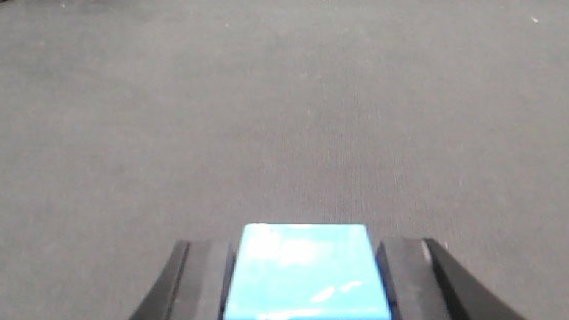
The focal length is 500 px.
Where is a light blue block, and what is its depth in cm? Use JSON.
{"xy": [310, 276], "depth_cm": 10.0}
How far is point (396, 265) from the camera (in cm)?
10.2
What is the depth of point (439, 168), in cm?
48.2
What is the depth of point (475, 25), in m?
0.691
